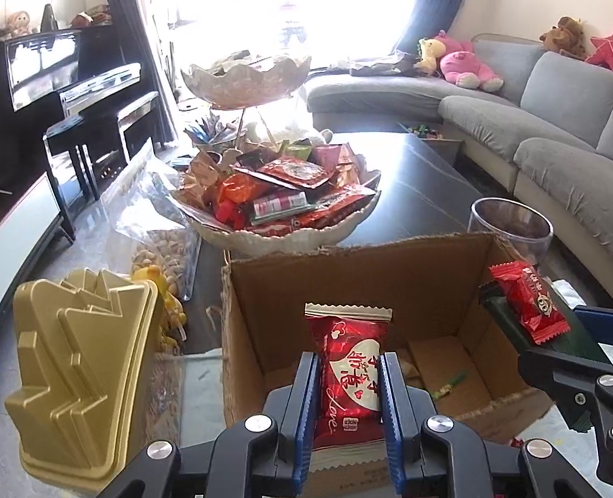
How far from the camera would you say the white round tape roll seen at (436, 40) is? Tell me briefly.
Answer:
I don't see a white round tape roll.
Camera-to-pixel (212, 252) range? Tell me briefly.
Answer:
51.0 cm from the camera.
